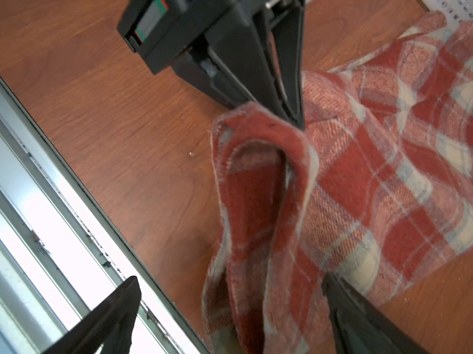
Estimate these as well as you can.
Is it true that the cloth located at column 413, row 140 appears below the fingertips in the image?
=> No.
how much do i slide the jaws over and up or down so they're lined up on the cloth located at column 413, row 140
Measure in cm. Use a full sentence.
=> Aiming the tool tip at the cloth located at column 413, row 140 without moving forward requires 20.2 centimetres to the right and 1.8 centimetres up.
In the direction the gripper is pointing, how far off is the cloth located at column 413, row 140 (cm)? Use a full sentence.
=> Looking down the gripper's axis, the fingertips are behind the cloth located at column 413, row 140 by 16.3 centimetres.
